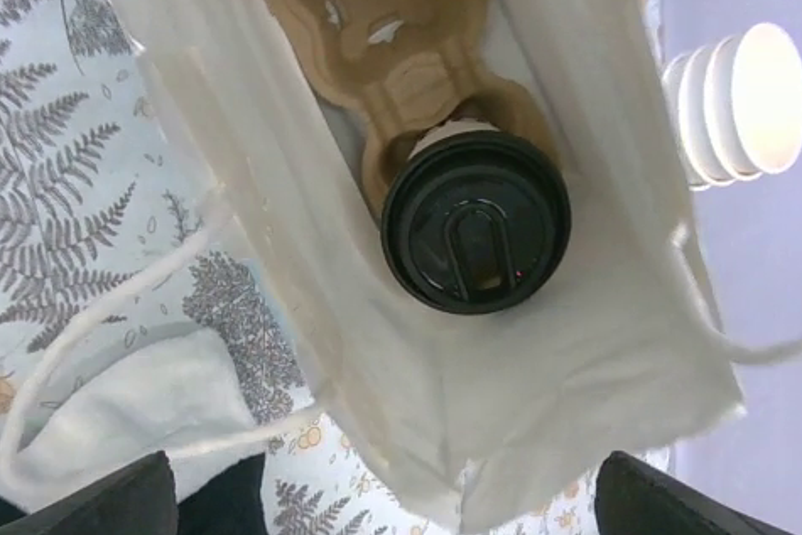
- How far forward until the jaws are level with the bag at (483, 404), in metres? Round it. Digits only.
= 0.11
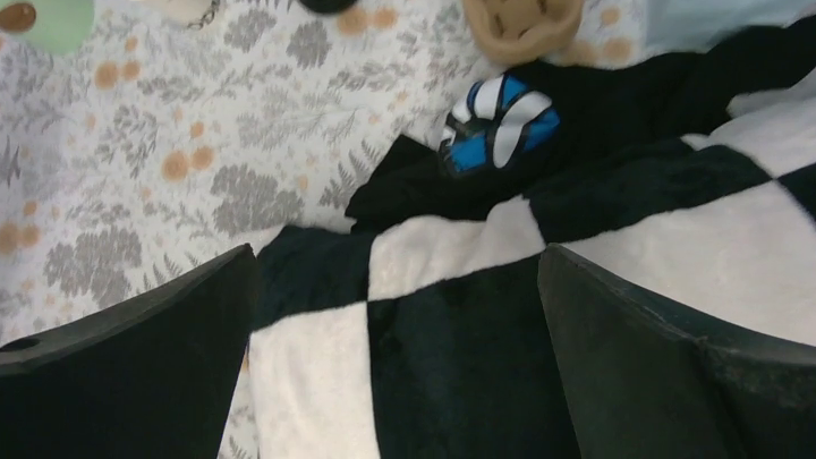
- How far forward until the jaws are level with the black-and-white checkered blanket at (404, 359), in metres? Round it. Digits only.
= 0.05
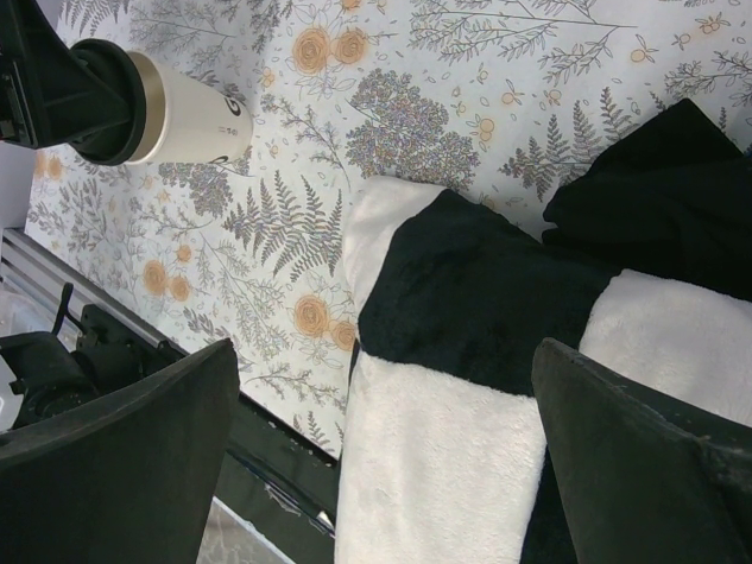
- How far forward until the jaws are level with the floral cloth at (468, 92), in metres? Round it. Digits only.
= 0.28
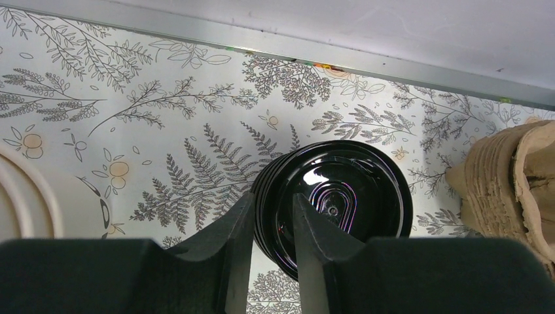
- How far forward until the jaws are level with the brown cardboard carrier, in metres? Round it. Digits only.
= 0.04
